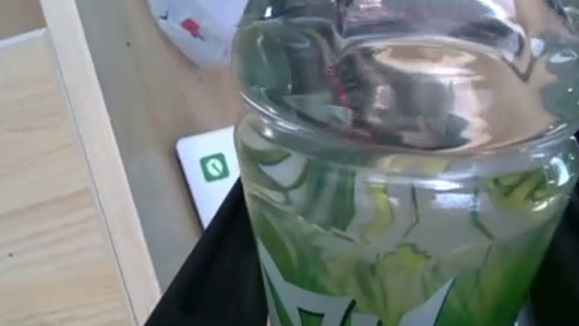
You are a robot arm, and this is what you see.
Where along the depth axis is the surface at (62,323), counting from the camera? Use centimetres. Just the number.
28
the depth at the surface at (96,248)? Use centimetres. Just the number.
28
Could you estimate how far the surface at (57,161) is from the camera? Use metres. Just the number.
0.28
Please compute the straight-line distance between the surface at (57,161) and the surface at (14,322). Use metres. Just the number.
0.09
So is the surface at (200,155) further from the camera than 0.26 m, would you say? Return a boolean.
True
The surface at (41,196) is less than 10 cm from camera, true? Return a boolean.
False
